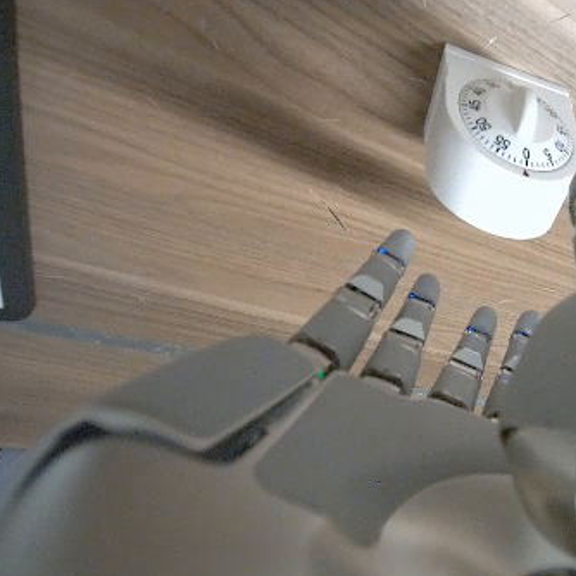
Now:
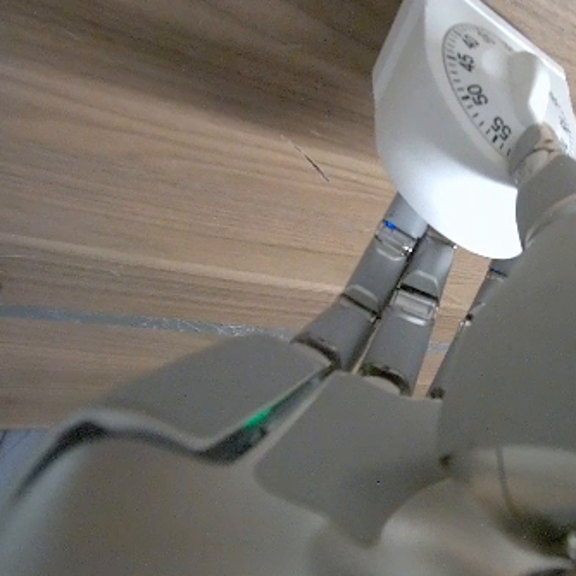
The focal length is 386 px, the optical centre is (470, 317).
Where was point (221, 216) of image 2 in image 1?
[247, 255]
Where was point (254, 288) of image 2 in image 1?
[266, 323]
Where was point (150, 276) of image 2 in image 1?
[173, 305]
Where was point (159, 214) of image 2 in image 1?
[192, 249]
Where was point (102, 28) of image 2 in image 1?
[177, 97]
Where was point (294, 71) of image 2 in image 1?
[328, 139]
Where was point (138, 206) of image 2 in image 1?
[175, 240]
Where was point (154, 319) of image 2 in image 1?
[168, 346]
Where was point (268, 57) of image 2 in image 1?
[308, 127]
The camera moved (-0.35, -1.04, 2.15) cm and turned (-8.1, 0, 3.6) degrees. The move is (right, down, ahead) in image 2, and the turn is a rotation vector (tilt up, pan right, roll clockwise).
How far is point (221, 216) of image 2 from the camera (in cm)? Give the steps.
Same point in image 1: (247, 255)
Lens distortion: small, but non-square pixels can throw off triangulation
Estimated depth ≈ 26.6 cm
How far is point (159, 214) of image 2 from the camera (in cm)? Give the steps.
Same point in image 1: (192, 249)
Lens distortion: small, but non-square pixels can throw off triangulation
Estimated depth ≈ 25.7 cm
